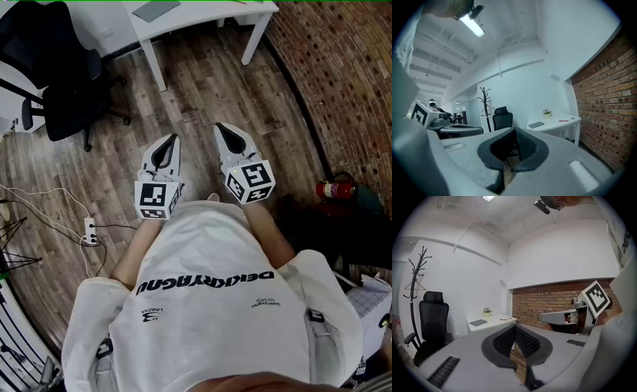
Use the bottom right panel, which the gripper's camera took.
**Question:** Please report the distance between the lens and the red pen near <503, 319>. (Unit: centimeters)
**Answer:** 102.4cm

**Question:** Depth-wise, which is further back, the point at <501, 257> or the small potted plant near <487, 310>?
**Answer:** The point at <501, 257>

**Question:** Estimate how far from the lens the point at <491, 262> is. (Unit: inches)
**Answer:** 57.9in

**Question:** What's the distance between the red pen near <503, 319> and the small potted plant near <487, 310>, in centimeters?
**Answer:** 43.6cm

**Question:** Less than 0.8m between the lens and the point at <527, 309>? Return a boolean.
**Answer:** False

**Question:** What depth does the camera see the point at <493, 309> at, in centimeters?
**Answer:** 142.1cm

